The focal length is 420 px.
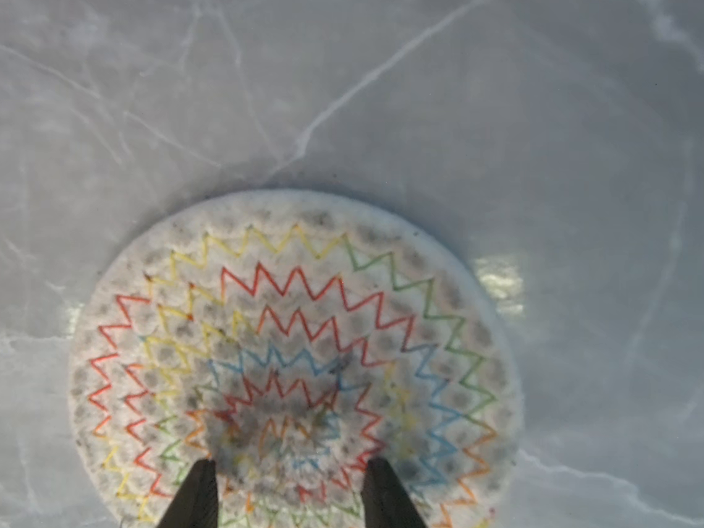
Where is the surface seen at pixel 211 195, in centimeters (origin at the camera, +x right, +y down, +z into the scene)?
(-3.0, -1.4, 8.6)

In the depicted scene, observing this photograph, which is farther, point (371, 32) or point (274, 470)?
point (274, 470)

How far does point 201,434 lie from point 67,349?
0.129 ft

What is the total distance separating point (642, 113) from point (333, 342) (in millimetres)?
70

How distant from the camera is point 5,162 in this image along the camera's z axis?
0.083 m

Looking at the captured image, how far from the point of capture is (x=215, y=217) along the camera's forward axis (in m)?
0.083

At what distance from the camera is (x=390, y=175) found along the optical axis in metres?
0.085

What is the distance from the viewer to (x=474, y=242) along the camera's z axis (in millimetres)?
88

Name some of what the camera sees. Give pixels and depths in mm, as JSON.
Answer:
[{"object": "cream crocheted coaster", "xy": [298, 334], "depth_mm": 89}]

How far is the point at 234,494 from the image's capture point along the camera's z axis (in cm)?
10.2

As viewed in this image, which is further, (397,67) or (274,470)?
(274,470)

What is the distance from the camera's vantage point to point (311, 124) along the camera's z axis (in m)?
0.082

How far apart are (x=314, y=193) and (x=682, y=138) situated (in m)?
0.067

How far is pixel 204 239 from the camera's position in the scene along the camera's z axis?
84mm

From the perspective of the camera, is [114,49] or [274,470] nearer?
[114,49]

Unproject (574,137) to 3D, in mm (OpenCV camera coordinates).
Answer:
(41, -22, 83)

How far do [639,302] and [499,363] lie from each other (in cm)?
2.9

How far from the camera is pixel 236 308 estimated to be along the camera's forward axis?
0.088 meters
